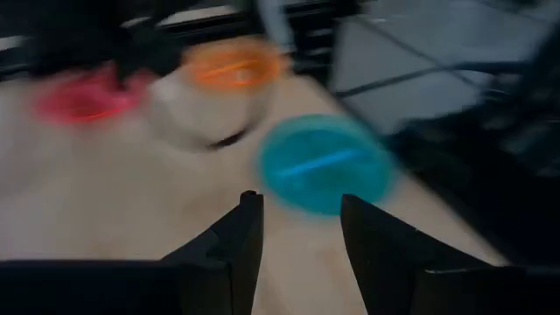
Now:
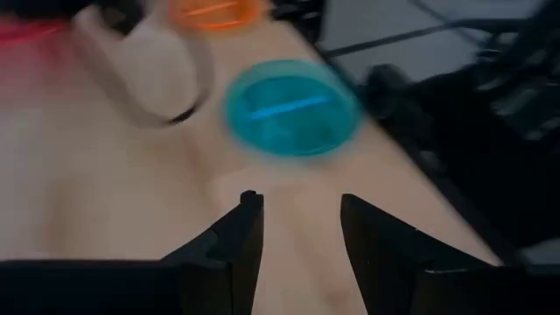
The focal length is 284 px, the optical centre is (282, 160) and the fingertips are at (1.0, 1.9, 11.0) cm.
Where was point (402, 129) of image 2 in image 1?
[440, 180]
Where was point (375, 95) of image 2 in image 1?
[409, 148]
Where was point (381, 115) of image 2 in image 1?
[418, 167]
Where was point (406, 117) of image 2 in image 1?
[445, 168]
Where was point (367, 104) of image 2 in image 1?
[401, 156]
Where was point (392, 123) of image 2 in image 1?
[429, 175]
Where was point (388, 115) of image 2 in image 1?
[425, 167]
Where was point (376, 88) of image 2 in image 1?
[410, 141]
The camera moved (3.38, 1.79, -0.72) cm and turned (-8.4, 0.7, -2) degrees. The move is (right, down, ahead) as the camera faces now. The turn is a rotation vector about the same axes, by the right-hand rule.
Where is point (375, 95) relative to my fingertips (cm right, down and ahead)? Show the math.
Match in image 1: (409, 148)
Lens distortion: small
Without the rotation = (409, 148) rotated by (8.4, -0.7, 2) degrees = (408, 110)
Parallax in x = 408 - 375 = 33 px
Pixels from centre = 408 - 282 = 126 px
Depth = (focal length * move right - pixels from centre * move ahead) / parallax = (284 * 3.38 - 126 * (-0.72)) / 33 = (959.92 - (-90.72)) / 33 = 1050.64 / 33 = 31.8 cm
Right of the camera = (x - centre x) * depth / focal length = (375 - 282) * 31.8 / 284 = 10.4 cm
Down from the camera = (y - centre y) * depth / focal length = (95 - 160) * 31.8 / 284 = -7.3 cm
Offset = (right, down, depth) - fingertips = (10.4, -7.3, 31.8) - (1.0, 1.9, 11.0) = (9.4, -9.2, 20.8) cm
Between the fingers? no
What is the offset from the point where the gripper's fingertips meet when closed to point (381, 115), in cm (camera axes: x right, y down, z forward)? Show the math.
Match in image 1: (418, 167)
Lens distortion: small
Without the rotation = (418, 167) rotated by (8.4, -0.7, 2) degrees = (415, 130)
Parallax in x = 415 - 381 = 34 px
Pixels from centre = 415 - 282 = 133 px
Depth = (focal length * move right - pixels from centre * move ahead) / parallax = (284 * 3.38 - 133 * (-0.72)) / 34 = (959.92 - (-95.76)) / 34 = 1055.68 / 34 = 31.0 cm
Right of the camera = (x - centre x) * depth / focal length = (381 - 282) * 31.0 / 284 = 10.8 cm
Down from the camera = (y - centre y) * depth / focal length = (115 - 160) * 31.0 / 284 = -4.9 cm
Offset = (right, down, depth) - fingertips = (10.8, -4.9, 31.0) - (1.0, 1.9, 11.0) = (9.8, -6.8, 20.0) cm
Between the fingers? no
